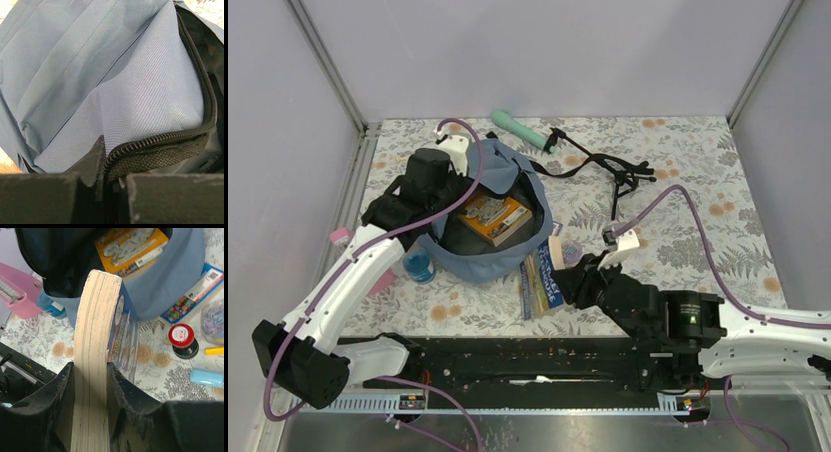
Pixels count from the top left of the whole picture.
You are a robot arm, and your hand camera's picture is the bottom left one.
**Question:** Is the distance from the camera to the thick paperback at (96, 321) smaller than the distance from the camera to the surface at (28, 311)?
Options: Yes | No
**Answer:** Yes

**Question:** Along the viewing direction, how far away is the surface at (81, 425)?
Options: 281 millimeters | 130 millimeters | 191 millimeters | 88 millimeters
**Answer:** 130 millimeters

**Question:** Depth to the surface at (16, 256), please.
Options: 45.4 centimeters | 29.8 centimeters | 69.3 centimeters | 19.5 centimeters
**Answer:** 69.3 centimeters

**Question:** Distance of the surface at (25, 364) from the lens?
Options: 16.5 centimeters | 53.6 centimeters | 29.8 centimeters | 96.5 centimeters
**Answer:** 53.6 centimeters

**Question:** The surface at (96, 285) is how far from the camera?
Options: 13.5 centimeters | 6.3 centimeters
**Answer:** 13.5 centimeters

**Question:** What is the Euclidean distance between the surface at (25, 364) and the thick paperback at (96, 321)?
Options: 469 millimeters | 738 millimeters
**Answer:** 469 millimeters

